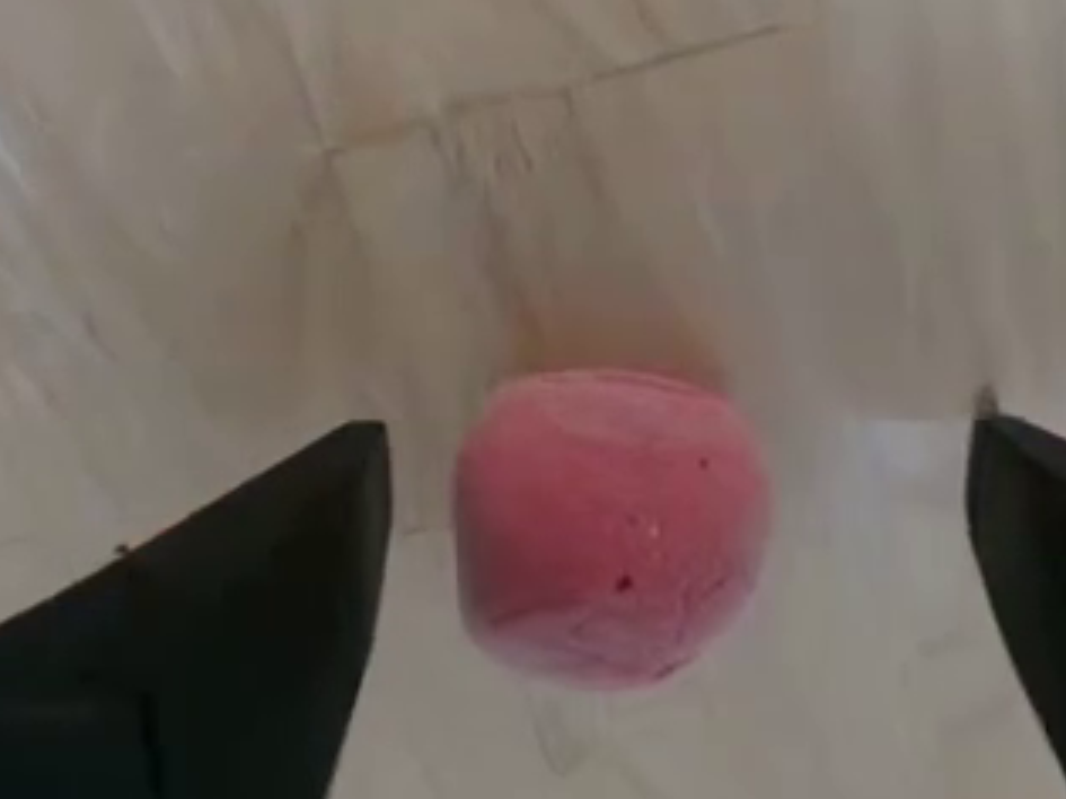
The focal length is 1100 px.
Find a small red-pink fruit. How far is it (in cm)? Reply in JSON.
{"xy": [614, 523], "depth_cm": 9.8}
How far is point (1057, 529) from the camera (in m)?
0.09
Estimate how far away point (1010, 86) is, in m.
0.11
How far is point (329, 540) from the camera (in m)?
0.09
